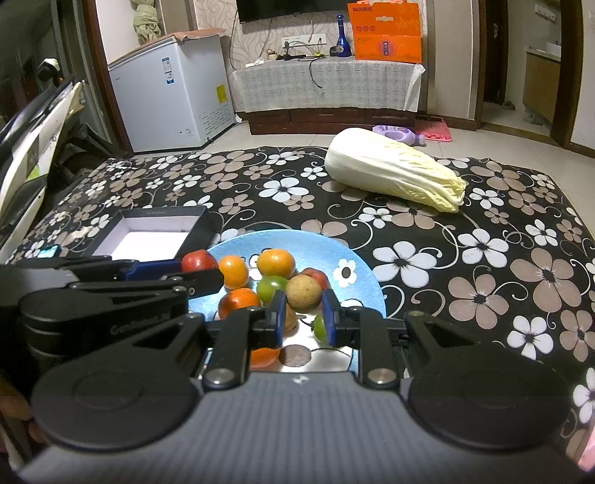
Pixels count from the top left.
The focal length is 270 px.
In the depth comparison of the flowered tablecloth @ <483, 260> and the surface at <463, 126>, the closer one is the flowered tablecloth @ <483, 260>.
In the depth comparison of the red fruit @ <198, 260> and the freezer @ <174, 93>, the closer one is the red fruit.
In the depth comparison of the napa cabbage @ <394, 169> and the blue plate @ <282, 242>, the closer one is the blue plate.
